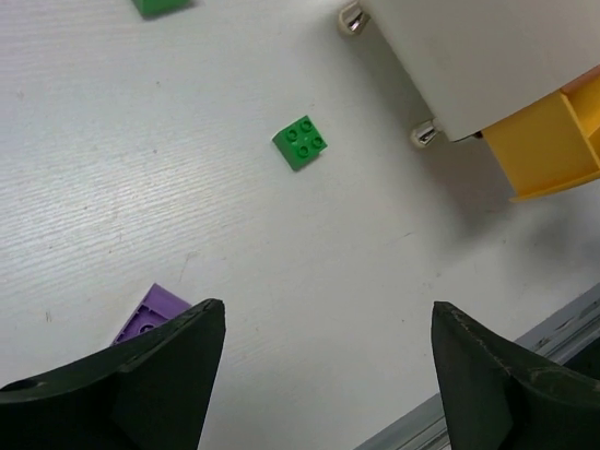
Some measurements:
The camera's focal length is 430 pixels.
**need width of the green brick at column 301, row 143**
3.7 centimeters

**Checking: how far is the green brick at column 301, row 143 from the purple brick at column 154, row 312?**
17.6 centimeters

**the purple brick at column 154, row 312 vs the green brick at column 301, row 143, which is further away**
the green brick

